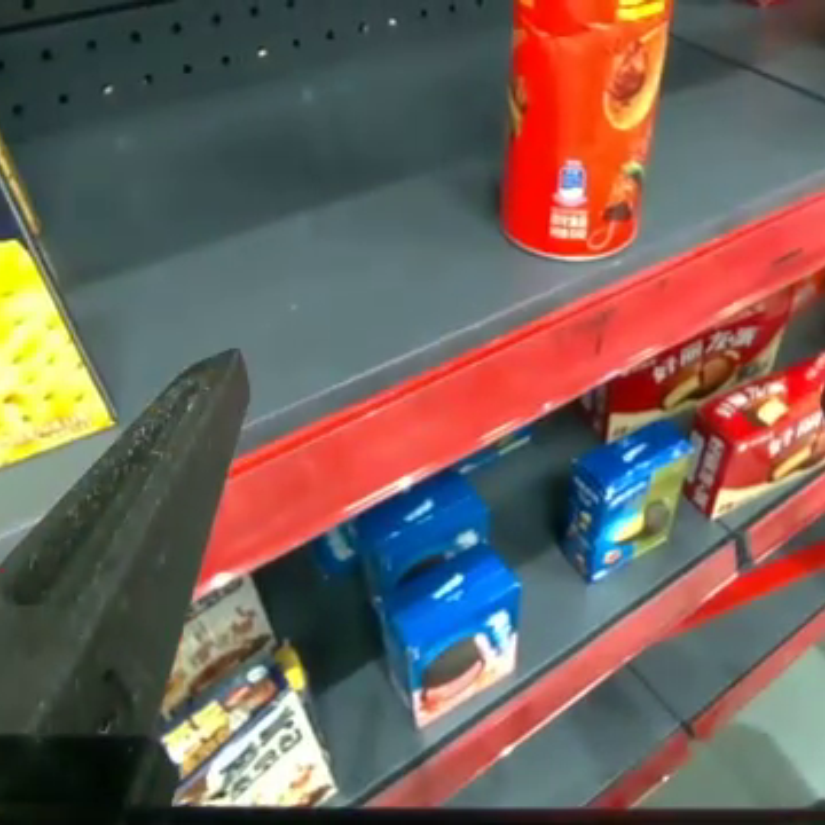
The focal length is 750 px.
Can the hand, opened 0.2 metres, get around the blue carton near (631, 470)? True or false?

true

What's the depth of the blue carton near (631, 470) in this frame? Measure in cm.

61 centimetres

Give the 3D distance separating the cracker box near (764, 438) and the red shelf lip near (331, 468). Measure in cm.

51 centimetres

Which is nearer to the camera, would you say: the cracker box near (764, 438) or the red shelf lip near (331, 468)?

the red shelf lip

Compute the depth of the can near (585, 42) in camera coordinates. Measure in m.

0.27 metres

